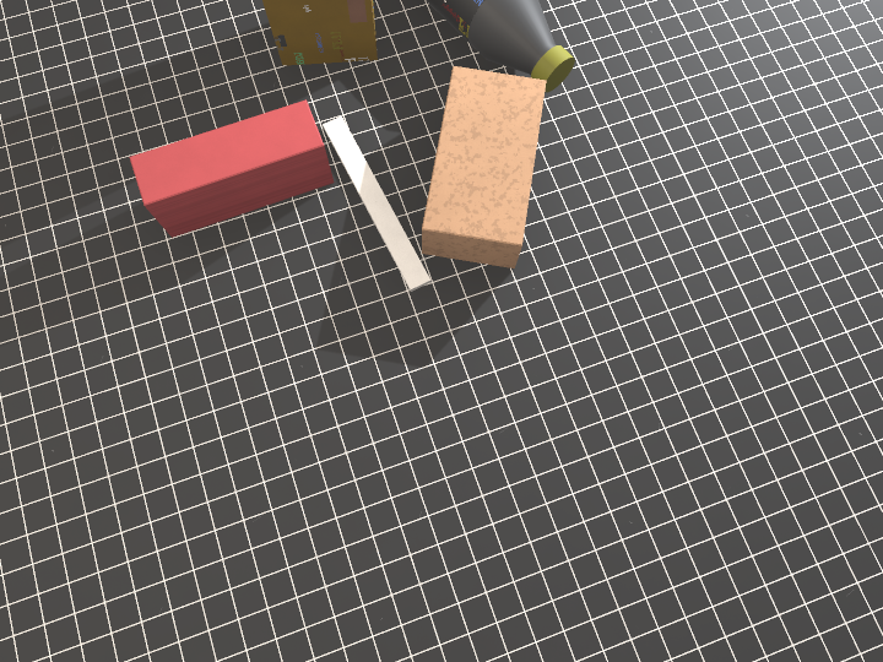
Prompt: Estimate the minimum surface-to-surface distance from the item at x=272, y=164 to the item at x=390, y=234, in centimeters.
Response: 0.8

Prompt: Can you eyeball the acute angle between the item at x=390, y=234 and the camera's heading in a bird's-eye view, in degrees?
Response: 31

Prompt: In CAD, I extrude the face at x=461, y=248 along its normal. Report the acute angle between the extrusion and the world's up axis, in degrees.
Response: 90

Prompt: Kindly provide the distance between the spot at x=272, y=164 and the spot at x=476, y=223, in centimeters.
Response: 13.5

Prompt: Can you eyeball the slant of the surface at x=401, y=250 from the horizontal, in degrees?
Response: 0

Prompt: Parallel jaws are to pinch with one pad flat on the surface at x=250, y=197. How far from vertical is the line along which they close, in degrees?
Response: 90

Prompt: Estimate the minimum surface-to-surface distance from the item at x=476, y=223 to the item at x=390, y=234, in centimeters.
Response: 0.4

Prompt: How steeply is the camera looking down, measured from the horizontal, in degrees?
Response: 74

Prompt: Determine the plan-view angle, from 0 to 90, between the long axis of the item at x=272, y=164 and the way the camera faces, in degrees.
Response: 65

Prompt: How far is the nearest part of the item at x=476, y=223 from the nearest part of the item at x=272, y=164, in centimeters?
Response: 7.1

